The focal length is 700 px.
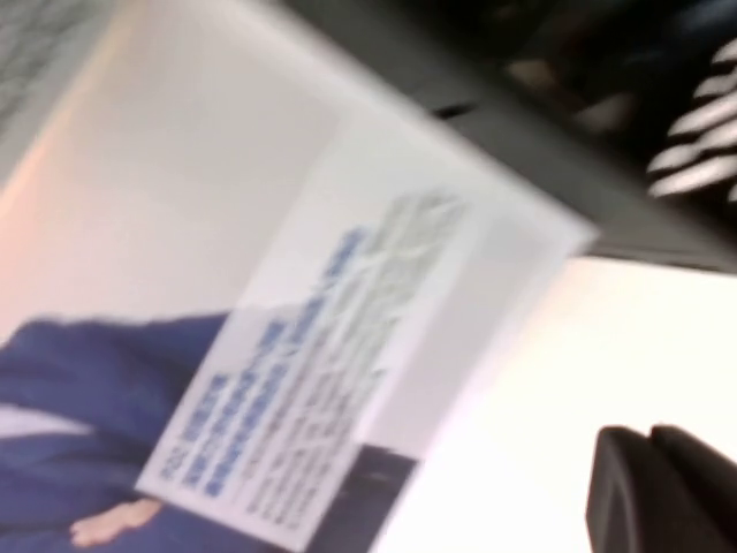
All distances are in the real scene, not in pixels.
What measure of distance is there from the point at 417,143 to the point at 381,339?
2.20 inches

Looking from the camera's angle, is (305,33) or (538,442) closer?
(305,33)

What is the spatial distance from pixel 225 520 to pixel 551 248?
122 millimetres

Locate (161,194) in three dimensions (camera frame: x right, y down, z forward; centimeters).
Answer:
(-5.3, -2.5, 18.0)

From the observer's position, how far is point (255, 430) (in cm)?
19.6

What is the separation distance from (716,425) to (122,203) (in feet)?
0.805

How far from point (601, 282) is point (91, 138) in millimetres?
187

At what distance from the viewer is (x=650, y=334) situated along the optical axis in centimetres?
27.6

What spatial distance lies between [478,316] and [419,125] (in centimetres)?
5.8

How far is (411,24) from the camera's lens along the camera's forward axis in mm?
146

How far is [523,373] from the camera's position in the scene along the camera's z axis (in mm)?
265

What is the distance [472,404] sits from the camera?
0.210 meters

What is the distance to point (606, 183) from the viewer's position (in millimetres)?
166

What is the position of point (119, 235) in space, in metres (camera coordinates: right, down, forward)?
(-0.063, -0.014, 0.180)

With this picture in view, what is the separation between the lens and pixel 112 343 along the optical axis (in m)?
0.184

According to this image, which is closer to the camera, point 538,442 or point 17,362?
point 17,362

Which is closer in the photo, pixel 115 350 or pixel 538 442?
pixel 115 350

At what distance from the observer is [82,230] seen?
178mm

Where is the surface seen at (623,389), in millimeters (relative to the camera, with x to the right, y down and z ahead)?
(101, 39, 276)

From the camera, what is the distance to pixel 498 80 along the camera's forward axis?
15.3 cm

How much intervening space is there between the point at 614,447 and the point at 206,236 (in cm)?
11.8
